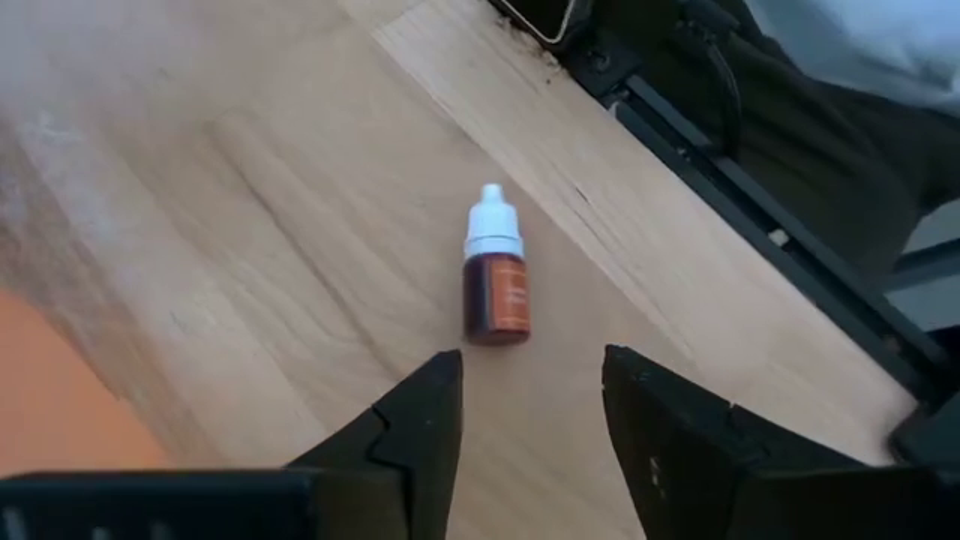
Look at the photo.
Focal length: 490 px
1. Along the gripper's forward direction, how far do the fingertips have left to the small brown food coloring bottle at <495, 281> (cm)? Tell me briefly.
Approx. 3.0 cm.
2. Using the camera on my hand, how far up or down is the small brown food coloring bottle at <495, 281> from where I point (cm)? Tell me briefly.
Moving 0.7 cm up aligns it.
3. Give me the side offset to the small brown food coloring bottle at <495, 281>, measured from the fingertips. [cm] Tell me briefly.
Maybe 0.7 cm to the left.
